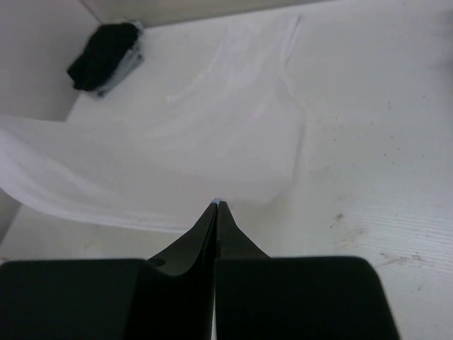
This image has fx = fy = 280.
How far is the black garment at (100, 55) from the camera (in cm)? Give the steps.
Physical span ≈ 21.7 cm
Edges: (77, 89), (124, 23)
Span in pixels = √((124 − 77)² + (89 − 23)²) = 81 px
Distance = focal length × physical span / span in pixels = 280 × 21.7 / 81 = 75.0 cm
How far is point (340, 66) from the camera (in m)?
0.475
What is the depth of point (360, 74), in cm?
45.3
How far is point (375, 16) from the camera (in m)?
0.487
